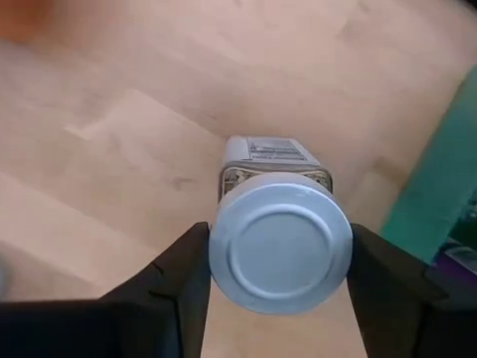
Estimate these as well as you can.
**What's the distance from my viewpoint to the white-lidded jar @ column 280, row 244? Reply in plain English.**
The z-distance from the camera to the white-lidded jar @ column 280, row 244 is 9.4cm.

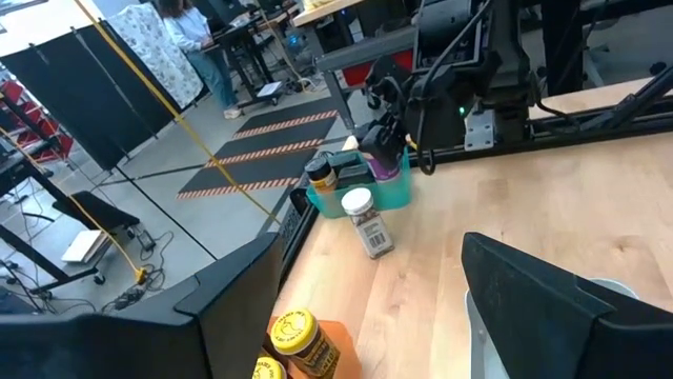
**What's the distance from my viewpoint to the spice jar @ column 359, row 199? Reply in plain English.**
The z-distance from the camera to the spice jar @ column 359, row 199 is 48.6cm.

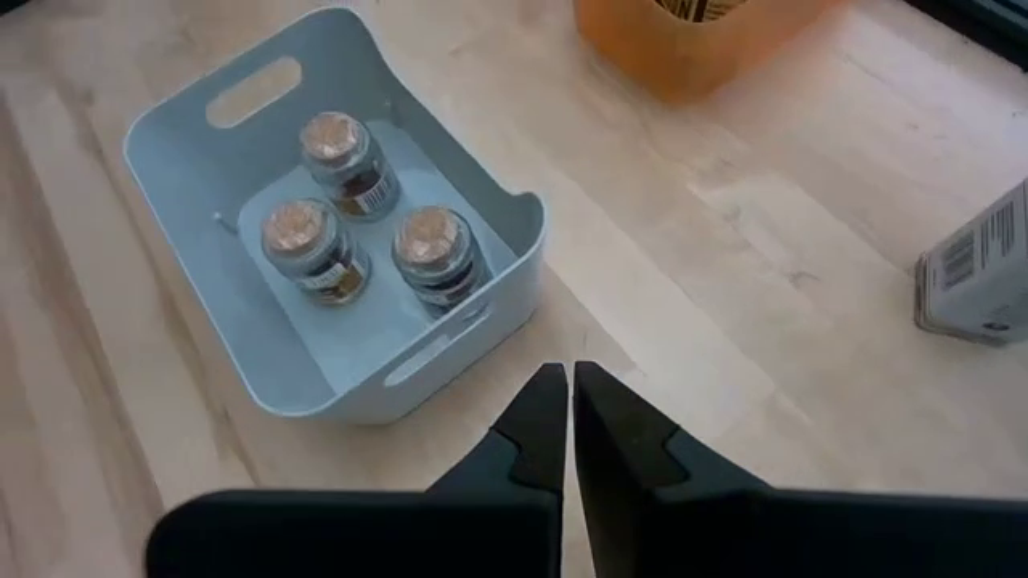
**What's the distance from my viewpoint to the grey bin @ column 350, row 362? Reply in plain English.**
The z-distance from the camera to the grey bin @ column 350, row 362 is 28.0cm.

